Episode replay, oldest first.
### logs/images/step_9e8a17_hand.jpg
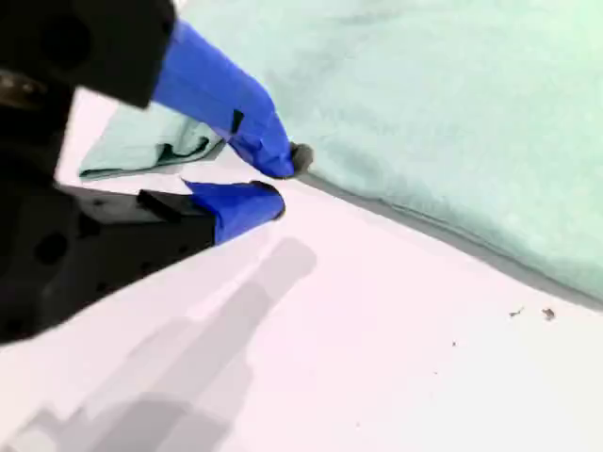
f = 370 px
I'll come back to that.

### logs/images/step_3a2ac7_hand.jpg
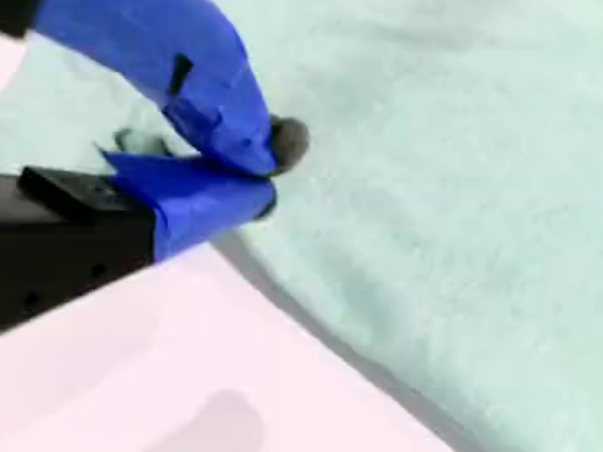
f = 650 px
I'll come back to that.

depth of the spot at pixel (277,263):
139 millimetres
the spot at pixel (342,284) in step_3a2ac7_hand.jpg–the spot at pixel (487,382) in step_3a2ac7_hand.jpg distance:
34 millimetres
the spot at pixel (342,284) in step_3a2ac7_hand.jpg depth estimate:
133 millimetres
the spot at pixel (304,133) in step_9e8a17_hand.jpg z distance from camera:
142 millimetres
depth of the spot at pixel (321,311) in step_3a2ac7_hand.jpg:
131 millimetres
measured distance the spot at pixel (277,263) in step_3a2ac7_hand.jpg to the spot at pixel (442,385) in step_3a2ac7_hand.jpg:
43 millimetres
